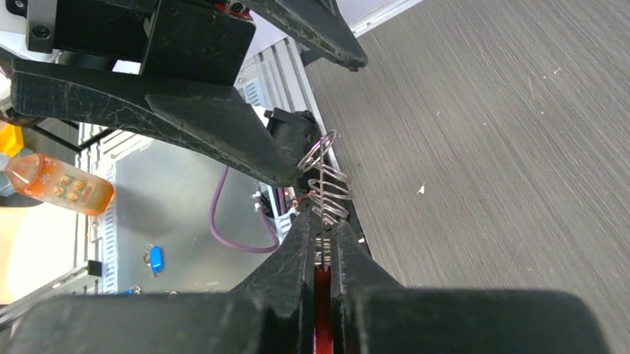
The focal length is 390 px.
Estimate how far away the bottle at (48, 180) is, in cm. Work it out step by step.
Actual size: about 7.5 cm
Edge pixels: (42, 200), (56, 159)
Apparent size = sqrt((56 - 42)^2 + (200 - 159)^2) = 43 px
Depth = focal length * actual size / apparent size = 390 * 7.5 / 43 = 68.0 cm
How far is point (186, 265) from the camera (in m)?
0.654
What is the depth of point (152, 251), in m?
0.688
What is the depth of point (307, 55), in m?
0.735
